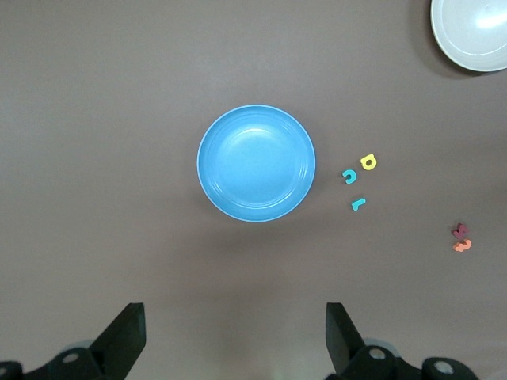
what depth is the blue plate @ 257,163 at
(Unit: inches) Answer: 21.0 inches
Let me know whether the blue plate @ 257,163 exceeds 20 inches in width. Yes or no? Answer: no
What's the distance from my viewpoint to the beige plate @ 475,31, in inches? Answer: 19.1 inches
